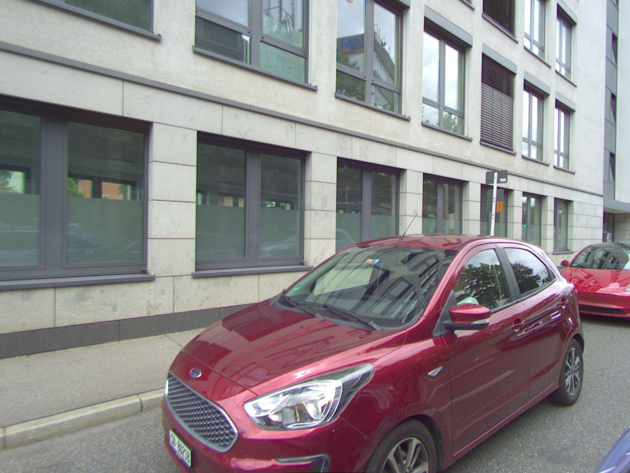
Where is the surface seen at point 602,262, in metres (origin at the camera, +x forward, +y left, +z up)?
(8.73, -6.59, -0.58)

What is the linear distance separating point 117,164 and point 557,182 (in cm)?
1455

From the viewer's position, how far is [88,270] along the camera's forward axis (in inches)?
198

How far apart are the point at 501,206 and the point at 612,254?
2639 millimetres

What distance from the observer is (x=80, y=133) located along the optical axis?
6.84m

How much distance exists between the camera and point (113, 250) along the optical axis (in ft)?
17.2

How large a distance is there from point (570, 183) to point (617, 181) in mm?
11594

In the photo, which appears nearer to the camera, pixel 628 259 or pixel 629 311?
pixel 629 311

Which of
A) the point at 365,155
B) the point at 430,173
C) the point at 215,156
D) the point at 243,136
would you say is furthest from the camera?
the point at 430,173

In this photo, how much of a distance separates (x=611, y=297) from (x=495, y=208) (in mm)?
4129

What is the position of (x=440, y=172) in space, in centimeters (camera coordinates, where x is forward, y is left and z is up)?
(940, -307, 151)

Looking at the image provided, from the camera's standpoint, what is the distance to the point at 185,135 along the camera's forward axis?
218 inches

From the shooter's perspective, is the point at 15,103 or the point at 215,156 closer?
the point at 15,103

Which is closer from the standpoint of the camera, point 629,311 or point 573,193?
point 629,311

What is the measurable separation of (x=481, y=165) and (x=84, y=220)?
9.57 meters

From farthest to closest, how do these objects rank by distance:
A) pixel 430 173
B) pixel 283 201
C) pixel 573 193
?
pixel 573 193 > pixel 430 173 > pixel 283 201

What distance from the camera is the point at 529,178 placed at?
41.3ft

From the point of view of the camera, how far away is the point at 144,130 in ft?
17.9

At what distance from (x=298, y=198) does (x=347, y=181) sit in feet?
18.4

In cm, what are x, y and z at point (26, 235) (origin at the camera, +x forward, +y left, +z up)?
(466, 334, 1)

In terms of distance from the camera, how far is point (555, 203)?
13888mm

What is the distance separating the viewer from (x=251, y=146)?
6.40 meters

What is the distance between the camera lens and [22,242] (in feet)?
15.2
